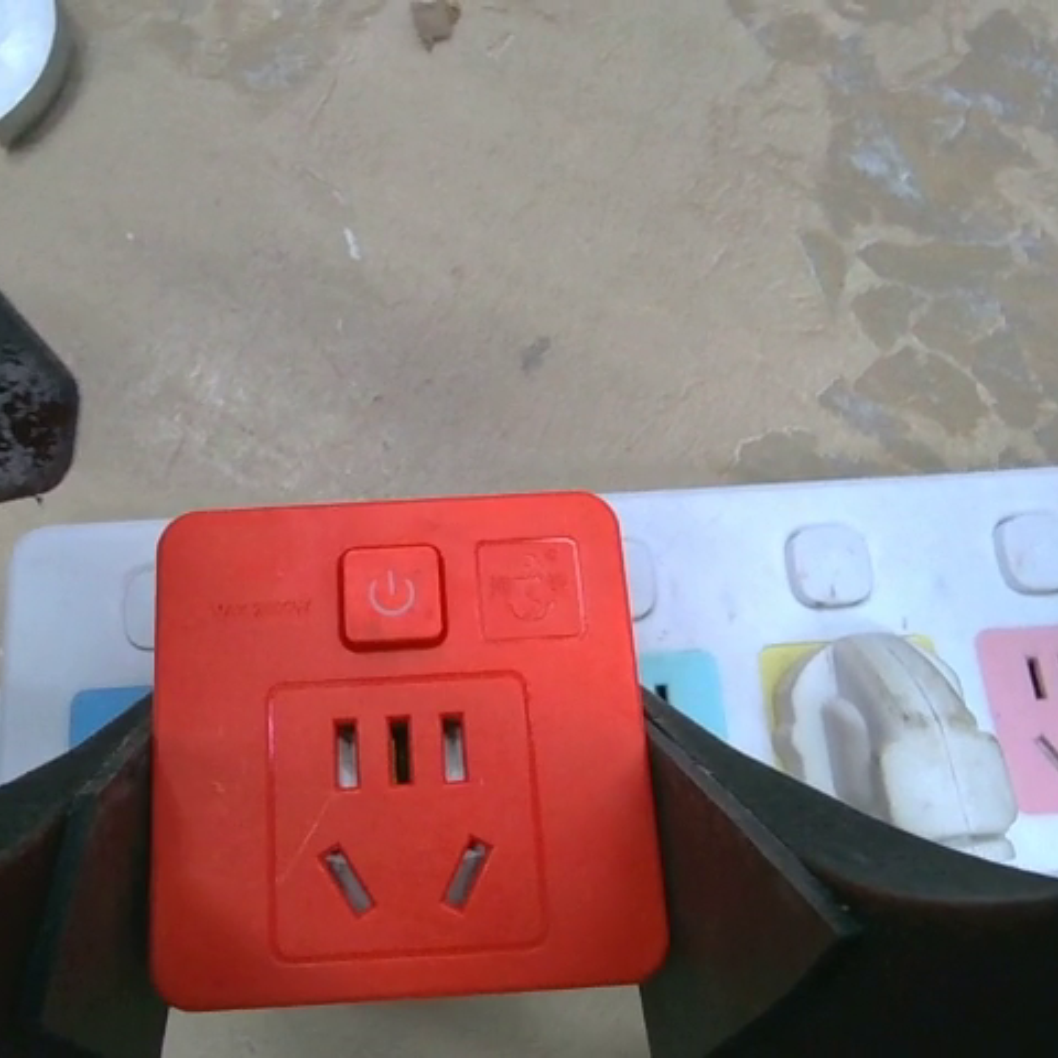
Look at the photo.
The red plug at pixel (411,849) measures 5.7 centimetres across.
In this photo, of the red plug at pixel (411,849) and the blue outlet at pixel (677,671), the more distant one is the blue outlet.
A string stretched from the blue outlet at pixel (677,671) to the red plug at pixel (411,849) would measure 8.3 centimetres.
